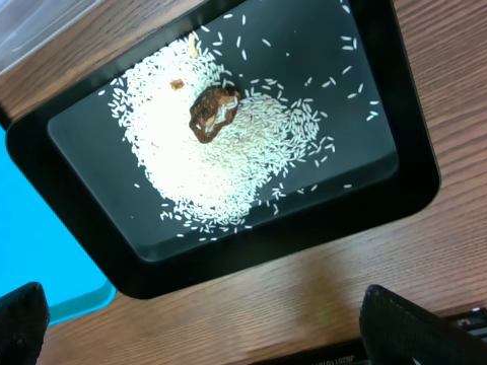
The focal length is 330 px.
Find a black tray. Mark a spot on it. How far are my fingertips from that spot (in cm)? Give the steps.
Where the fingertips would meet: pixel (201, 302), depth ≈ 9.5 cm
Black tray: pixel (64, 138), depth ≈ 27.9 cm
Ahead = object depth − fingertip depth = 27.9 − 9.5 = 18.4 cm
Right of the fingertips ≈ -11.7 cm
Down from the fingertips ≈ -7.1 cm
Straight-line distance = √(ahead² + right² + down²) = √(18.4² + (-11.7)² + (-7.1)²) = 22.9 cm
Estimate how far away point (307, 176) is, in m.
0.266
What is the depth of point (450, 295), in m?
0.305
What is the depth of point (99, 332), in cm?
39.6
